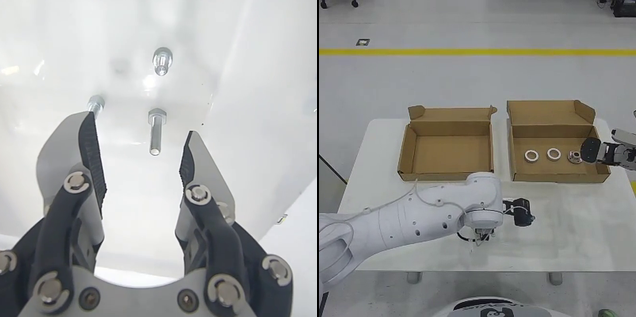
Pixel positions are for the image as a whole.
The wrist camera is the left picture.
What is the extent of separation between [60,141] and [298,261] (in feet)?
10.148

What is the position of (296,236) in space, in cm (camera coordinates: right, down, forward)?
(119.0, 66.9, 212.9)

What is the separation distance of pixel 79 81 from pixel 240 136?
0.135 metres

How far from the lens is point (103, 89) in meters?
0.167

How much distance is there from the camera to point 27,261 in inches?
2.81

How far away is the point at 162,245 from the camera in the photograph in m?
0.361

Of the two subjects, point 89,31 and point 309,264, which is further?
point 309,264

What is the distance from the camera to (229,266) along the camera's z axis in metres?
0.070

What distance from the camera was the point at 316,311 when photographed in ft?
11.452

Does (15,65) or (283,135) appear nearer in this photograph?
(15,65)

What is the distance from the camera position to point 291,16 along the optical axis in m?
0.127

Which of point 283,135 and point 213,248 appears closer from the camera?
point 213,248

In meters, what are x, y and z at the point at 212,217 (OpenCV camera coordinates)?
(0.019, 0.021, 0.085)

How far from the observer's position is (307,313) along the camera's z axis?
3.552 metres

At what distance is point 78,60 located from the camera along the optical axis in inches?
5.92

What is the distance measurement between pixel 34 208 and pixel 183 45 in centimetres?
28.3

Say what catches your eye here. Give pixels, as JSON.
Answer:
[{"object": "silver bolt", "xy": [154, 131]}]

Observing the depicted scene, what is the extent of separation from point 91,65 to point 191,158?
0.097 m
